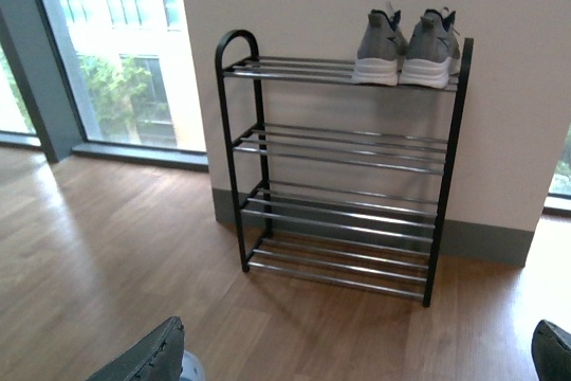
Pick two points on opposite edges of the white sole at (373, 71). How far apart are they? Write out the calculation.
Actual size: about 7.8 cm
Edges: (354, 70), (397, 73)
Size in the image = sqrt((397 - 354)^2 + (73 - 70)^2) = 43 px
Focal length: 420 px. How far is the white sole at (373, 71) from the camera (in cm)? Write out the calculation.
Depth = focal length * actual size / size in the image = 420 * 7.8 / 43 = 76.2 cm
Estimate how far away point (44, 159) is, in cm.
173.7
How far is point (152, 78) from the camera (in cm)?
156.1
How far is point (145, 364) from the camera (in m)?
0.081
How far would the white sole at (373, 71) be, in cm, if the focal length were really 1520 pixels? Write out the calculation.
Depth = focal length * actual size / size in the image = 1520 * 7.8 / 43 = 275.7 cm
